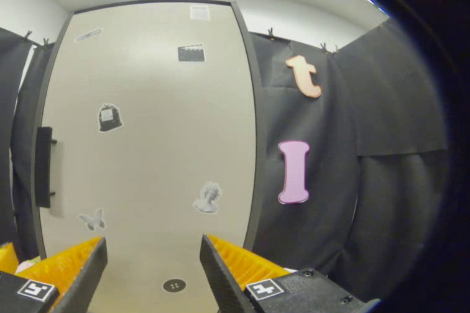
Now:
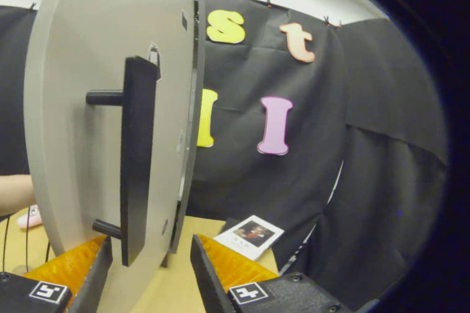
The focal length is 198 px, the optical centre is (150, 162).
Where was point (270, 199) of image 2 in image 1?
[293, 246]
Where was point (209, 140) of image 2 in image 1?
hidden
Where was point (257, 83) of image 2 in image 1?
[271, 127]
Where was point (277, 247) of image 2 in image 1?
hidden
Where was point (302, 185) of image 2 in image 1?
[323, 226]
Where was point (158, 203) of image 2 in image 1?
hidden
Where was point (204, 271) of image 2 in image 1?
on the gripper
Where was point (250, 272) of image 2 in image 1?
on the gripper
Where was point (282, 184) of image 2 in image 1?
[304, 228]
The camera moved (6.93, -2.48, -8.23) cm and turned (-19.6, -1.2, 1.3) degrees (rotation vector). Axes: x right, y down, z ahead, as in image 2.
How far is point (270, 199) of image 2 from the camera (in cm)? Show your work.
Same point in image 1: (293, 246)
Lens distortion: too large to triangulate
Estimated depth ≈ 72.8 cm
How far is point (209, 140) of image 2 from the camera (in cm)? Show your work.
Same point in image 1: hidden, so can't triangulate
Estimated depth ≈ 77.6 cm
